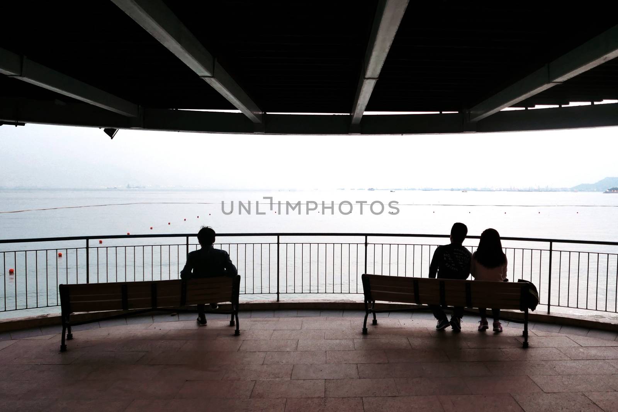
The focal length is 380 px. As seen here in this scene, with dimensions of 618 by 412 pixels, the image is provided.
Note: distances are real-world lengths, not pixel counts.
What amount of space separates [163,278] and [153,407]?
12459 mm

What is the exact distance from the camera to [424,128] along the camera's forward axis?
28.3 feet

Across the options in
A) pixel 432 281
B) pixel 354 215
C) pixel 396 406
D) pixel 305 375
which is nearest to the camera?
pixel 396 406

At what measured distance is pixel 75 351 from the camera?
4805 millimetres

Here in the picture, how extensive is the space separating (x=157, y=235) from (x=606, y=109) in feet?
29.7

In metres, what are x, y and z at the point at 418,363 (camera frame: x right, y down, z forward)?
(1.27, 1.84, 4.44)

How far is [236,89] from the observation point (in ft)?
20.1

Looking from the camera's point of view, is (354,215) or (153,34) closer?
(153,34)

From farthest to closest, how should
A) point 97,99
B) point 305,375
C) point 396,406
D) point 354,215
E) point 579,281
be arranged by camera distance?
1. point 354,215
2. point 579,281
3. point 97,99
4. point 305,375
5. point 396,406

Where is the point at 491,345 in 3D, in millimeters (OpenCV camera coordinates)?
(2388, 1825, 4977)

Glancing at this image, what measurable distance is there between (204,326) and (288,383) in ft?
7.57

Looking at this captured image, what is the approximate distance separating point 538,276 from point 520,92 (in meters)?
13.0

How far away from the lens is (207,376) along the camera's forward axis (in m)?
4.13

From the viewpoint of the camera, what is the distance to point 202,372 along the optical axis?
13.9 ft

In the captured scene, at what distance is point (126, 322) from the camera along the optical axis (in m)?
6.10

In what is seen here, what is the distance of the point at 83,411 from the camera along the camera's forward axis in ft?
11.3

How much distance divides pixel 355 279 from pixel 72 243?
22429 mm

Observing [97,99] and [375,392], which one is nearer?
[375,392]

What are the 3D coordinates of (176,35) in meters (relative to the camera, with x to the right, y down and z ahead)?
(-1.39, -1.79, 3.99)

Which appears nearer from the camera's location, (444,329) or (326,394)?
(326,394)

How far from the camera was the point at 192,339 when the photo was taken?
206 inches

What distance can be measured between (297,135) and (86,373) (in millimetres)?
6288

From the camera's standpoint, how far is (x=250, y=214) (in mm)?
53062
